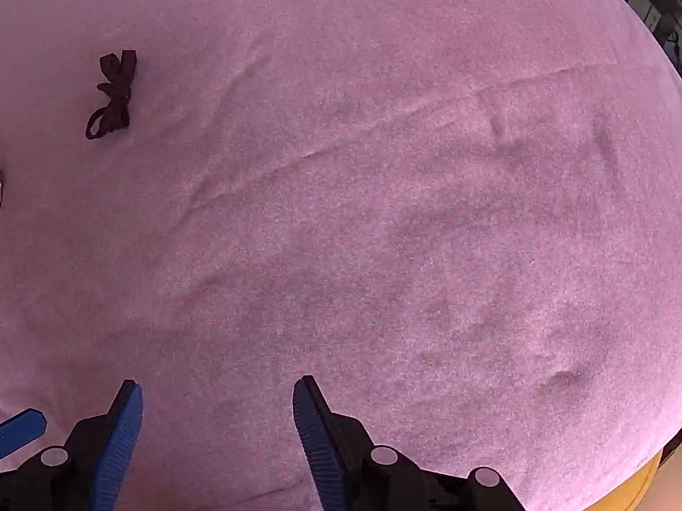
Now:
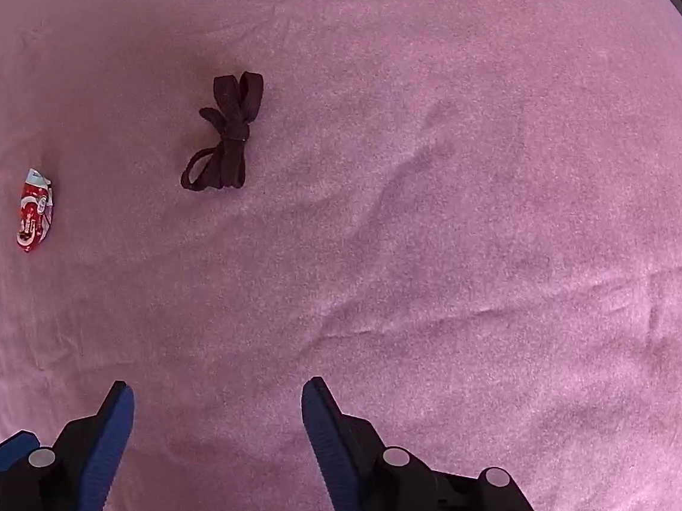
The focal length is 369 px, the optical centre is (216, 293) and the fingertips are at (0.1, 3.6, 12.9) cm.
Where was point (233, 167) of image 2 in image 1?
[117, 113]
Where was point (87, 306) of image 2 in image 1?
[30, 252]
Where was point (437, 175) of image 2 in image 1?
[259, 77]
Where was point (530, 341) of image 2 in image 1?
[358, 165]
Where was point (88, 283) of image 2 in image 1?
[30, 233]
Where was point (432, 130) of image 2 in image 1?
[254, 51]
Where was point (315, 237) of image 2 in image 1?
[177, 144]
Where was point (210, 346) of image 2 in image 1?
[115, 244]
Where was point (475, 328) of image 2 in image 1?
[304, 167]
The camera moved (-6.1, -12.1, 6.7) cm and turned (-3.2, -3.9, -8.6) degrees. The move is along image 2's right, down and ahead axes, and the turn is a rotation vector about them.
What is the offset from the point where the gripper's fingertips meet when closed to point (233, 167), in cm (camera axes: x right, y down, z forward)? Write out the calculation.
In image 1: (117, 113)
Lens distortion: too large to triangulate
Depth ≈ 27.0 cm
Right of the camera ≈ 1.3 cm
Down from the camera ≈ -9.6 cm
From the fingertips = (right, down, depth) − fingertips = (1.3, -9.6, 27.0) − (0.1, 3.6, 12.9) = (1.2, -13.2, 14.1) cm
Between the fingers? no
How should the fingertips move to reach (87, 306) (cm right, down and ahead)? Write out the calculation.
In image 1: (30, 252)
Lens distortion: too large to triangulate
Depth ≈ 35.9 cm
Right of the camera ≈ -13.2 cm
Down from the camera ≈ 1.3 cm
From the fingertips = (right, down, depth) − fingertips = (-13.2, 1.3, 35.9) − (0.1, 3.6, 12.9) = (-13.3, -2.3, 23.0) cm
Between the fingers? no
